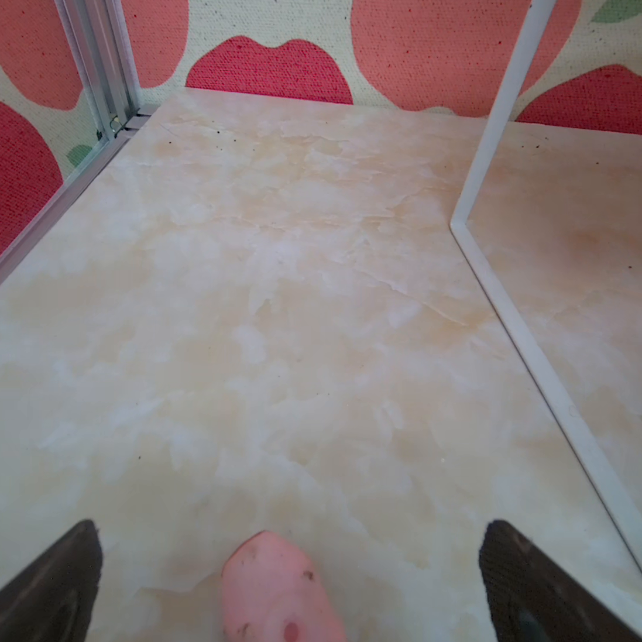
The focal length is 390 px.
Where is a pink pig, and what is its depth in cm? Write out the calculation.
Pixel: (280, 608)
Opposite edges: (221, 601), (330, 601)
Apparent size = 330 - 221 = 109 px
Actual size ~ 3.4 cm
Depth = focal length * actual size / apparent size = 390 * 3.4 / 109 = 12.2 cm
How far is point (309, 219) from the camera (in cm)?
27.8
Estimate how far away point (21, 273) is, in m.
0.240
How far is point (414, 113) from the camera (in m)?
0.387
